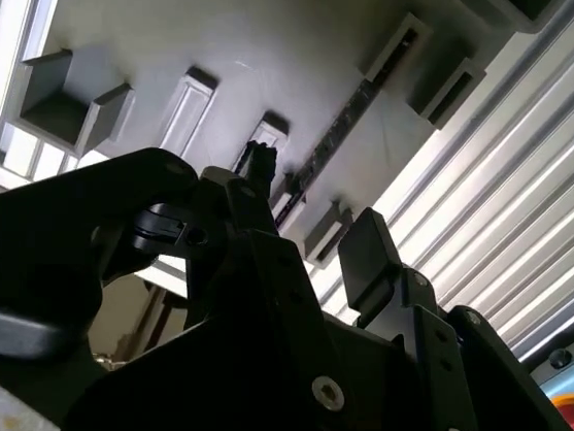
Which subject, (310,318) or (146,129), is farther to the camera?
(146,129)

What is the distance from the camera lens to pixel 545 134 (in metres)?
0.24

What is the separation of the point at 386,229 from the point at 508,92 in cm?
15.0

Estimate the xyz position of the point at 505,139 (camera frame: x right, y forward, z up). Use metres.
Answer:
(0.133, 0.244, 0.046)

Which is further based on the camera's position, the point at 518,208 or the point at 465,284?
the point at 465,284

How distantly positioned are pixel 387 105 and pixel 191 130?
113 mm

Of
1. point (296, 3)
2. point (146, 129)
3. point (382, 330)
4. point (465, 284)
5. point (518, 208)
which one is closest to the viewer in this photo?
point (382, 330)

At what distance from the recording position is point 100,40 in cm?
21.5

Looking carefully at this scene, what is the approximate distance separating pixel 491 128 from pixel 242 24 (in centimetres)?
15.6

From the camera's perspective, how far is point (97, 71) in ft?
0.73

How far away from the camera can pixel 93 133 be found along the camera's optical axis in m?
0.21

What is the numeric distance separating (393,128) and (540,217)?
4.98 inches

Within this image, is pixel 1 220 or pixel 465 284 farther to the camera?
pixel 465 284

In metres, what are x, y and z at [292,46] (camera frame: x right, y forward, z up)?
(0.003, 0.214, 0.089)

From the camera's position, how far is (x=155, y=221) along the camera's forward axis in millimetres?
95

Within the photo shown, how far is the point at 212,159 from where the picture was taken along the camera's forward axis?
245mm

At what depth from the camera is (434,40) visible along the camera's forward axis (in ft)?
0.69

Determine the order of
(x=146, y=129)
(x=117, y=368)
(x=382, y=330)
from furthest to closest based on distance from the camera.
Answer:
1. (x=146, y=129)
2. (x=382, y=330)
3. (x=117, y=368)

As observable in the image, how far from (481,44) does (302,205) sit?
129 millimetres

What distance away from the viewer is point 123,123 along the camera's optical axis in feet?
0.77

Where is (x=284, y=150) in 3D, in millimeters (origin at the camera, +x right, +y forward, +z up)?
(-1, 242, 39)

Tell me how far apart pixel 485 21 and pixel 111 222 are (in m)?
0.21

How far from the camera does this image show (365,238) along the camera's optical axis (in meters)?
0.14
